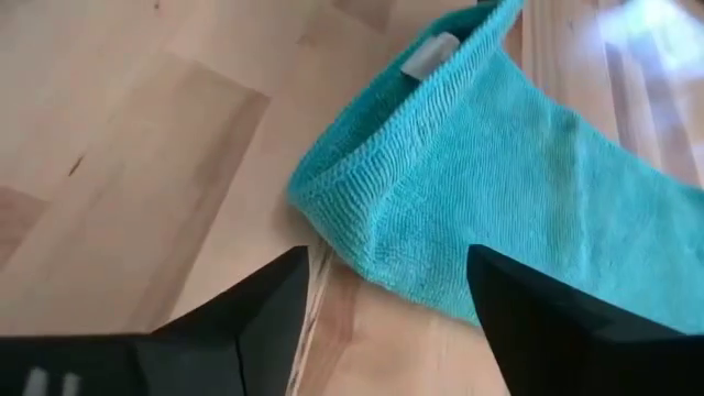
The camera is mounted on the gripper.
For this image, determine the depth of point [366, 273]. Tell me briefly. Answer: The depth is 12.8 centimetres.
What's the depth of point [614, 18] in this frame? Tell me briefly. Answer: That's 31.3 centimetres.
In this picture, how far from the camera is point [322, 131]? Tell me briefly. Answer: Roughly 14.8 centimetres.
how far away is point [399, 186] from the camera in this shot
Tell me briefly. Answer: The depth is 14.8 centimetres.
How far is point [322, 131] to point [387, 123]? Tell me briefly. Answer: Best guess: 3.8 centimetres.
